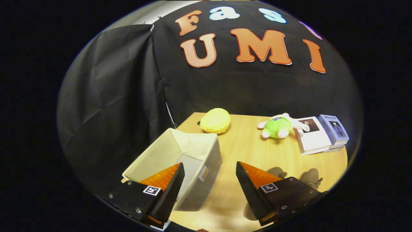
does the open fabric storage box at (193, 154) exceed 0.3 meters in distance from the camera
yes
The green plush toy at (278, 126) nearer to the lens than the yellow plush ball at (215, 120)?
yes
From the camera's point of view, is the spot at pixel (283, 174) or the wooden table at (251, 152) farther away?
wooden table at (251, 152)
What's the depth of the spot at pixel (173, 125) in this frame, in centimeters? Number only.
103.1
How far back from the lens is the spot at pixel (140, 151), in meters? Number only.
0.695
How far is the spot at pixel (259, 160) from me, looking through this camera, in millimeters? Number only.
339
